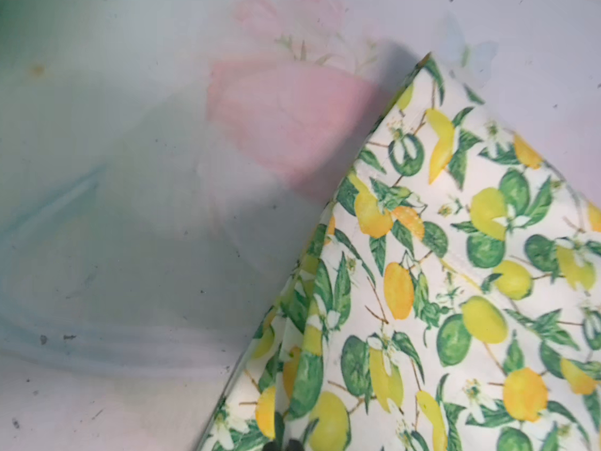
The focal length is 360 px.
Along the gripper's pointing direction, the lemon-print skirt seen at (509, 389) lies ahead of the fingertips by 7 cm.
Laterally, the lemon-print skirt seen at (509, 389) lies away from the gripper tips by 11 cm right.
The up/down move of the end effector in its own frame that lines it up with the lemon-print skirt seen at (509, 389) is 6 cm down.
